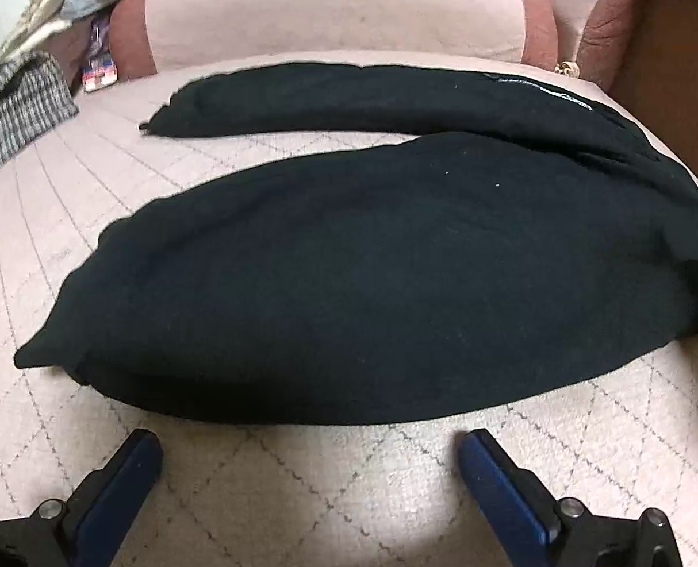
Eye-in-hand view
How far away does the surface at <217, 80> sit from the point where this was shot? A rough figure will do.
Approx. 0.29 m
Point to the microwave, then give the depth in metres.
Can't see any microwave
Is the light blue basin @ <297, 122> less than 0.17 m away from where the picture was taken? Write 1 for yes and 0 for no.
Not in the image
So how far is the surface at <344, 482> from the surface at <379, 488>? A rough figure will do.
Approx. 0.01 m
